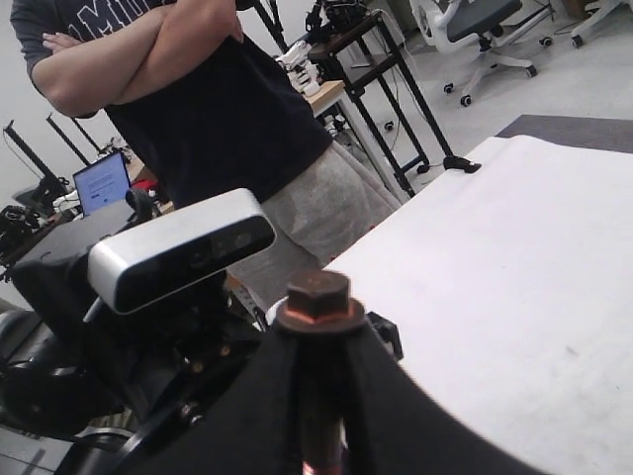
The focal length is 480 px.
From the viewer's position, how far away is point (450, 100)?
10.482 ft

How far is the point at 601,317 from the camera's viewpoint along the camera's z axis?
0.423 metres

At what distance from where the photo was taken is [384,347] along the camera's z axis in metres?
0.097

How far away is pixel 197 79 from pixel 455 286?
0.590 metres

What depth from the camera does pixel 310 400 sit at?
0.103 metres

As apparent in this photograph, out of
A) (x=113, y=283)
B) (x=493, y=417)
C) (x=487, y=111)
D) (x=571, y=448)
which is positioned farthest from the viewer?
(x=487, y=111)

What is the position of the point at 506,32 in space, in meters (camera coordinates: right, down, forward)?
(1.333, -1.311, 3.479)

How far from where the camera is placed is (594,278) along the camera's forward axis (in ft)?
1.509

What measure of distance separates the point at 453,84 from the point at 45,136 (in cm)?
278.3

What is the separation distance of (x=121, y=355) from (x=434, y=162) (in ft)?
7.900

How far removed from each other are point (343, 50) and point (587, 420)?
217.6 centimetres

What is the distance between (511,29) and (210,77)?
3.261 metres

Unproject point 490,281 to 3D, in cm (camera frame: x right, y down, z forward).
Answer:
(18.6, 7.1, 53.0)

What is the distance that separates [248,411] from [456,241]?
1.875ft

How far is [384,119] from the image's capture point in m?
3.306

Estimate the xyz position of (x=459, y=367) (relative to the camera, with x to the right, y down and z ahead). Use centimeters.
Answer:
(13.3, 14.3, 46.2)

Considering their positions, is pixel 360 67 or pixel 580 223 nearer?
pixel 580 223

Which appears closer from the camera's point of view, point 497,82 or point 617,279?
point 617,279

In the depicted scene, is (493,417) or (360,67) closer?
(493,417)

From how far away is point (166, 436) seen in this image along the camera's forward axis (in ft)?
0.629

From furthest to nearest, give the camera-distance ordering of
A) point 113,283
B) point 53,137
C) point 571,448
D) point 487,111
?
point 53,137 → point 487,111 → point 571,448 → point 113,283

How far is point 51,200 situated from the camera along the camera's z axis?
232.3 cm

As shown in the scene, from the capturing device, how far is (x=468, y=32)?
9.304ft
